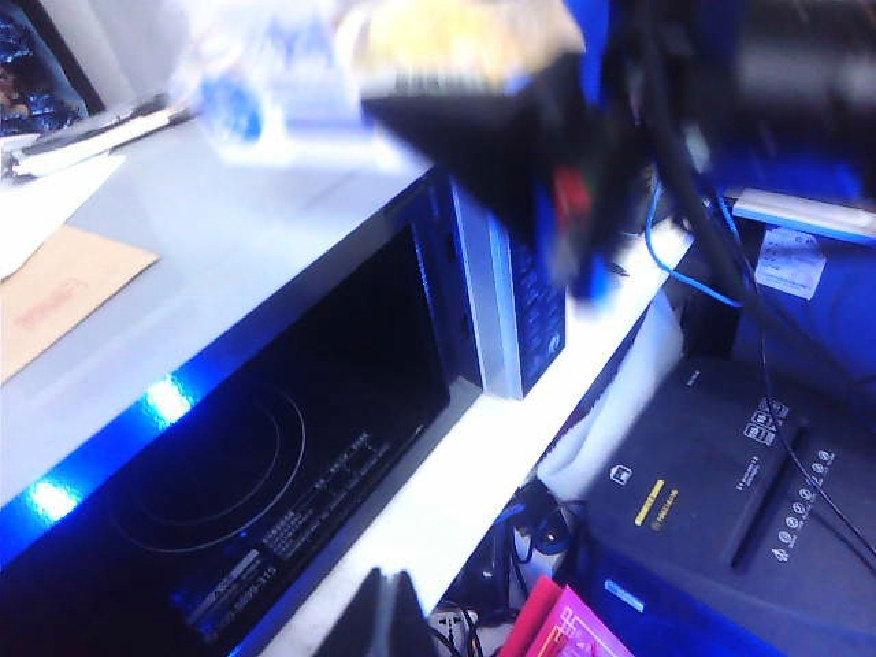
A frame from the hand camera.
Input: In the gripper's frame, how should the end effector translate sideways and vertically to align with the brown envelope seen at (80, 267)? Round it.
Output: Move the gripper 0.19 meters to the left and 0.05 meters down.
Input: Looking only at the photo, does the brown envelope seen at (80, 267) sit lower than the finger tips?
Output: No.
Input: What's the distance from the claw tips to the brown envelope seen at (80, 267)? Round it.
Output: It's 0.31 meters.
